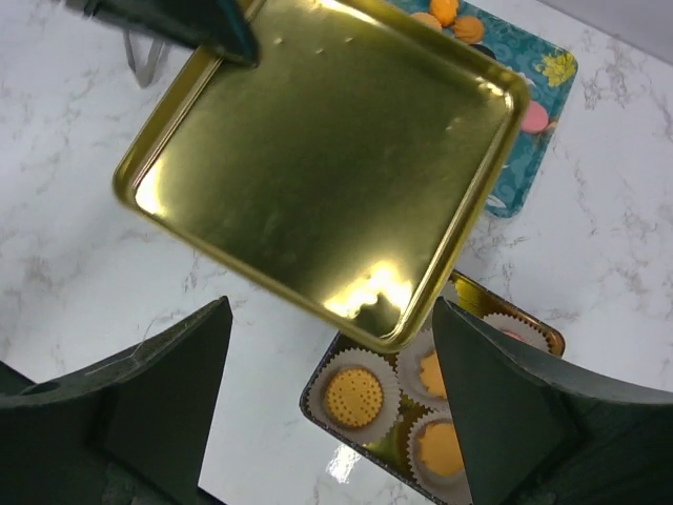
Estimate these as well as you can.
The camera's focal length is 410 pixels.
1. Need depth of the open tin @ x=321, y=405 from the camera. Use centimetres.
34.5 centimeters
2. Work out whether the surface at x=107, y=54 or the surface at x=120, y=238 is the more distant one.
The surface at x=107, y=54
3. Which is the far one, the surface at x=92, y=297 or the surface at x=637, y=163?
The surface at x=637, y=163
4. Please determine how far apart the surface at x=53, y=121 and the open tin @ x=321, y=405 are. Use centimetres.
39.8 centimeters
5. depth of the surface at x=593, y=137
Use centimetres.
49.2 centimeters
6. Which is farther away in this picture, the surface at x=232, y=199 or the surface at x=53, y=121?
The surface at x=53, y=121
